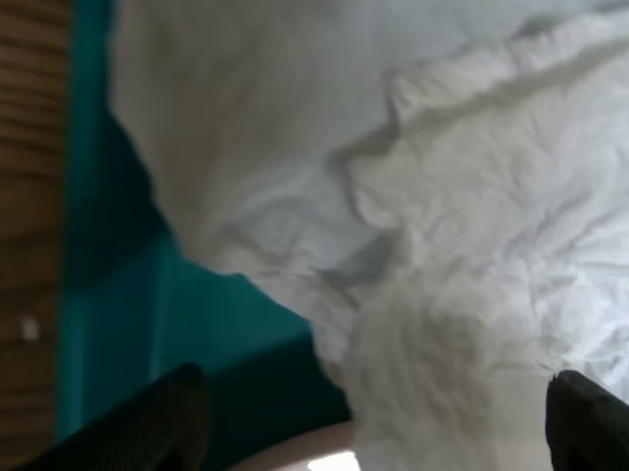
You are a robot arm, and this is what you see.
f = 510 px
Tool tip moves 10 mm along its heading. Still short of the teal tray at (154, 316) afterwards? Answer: yep
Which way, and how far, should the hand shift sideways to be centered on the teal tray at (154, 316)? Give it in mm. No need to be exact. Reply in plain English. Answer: The arm's lateral step to align the jaws with the teal tray at (154, 316) is 54 mm left.
